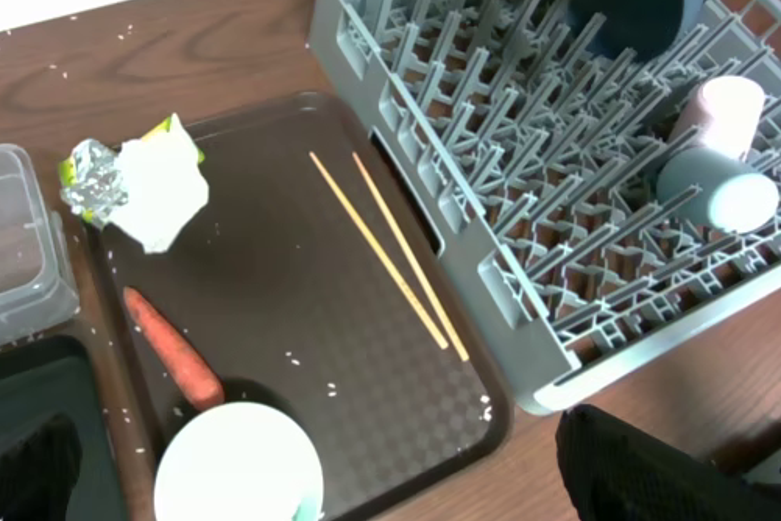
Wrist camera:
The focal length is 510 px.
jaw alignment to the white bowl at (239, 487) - left by 0.063 meters, down by 0.264 meters
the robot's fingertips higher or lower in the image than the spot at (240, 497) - higher
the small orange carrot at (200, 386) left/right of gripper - left
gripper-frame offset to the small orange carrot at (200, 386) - left by 0.096 meters, down by 0.201 meters, forward by 0.247 meters
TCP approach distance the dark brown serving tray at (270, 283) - 0.343 meters
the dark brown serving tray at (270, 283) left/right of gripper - left
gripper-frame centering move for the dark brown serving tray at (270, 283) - left by 0.047 meters, down by 0.160 meters
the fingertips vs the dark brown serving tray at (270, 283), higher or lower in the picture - lower
